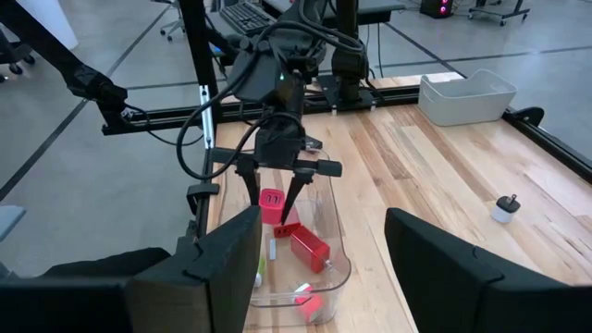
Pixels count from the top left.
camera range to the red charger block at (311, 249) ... 43 cm
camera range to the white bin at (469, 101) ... 70 cm
